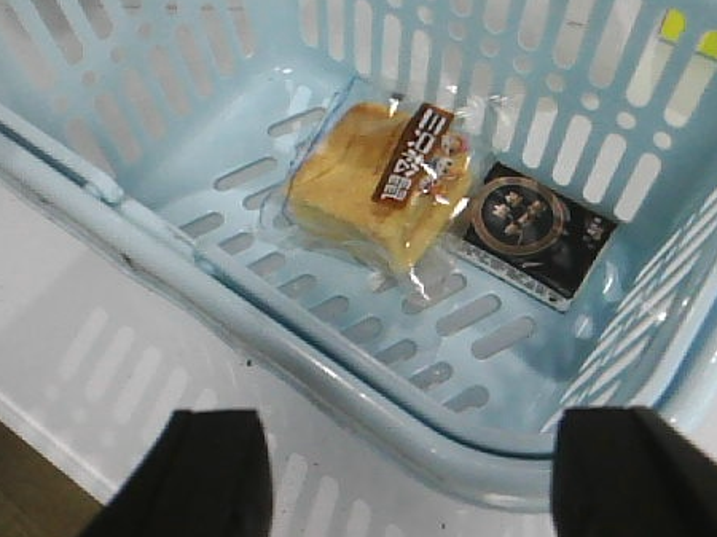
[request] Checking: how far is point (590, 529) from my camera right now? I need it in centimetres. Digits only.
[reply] 9.5
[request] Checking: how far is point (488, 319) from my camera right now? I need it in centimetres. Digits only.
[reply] 40.8
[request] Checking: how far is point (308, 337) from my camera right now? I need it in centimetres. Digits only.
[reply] 21.7
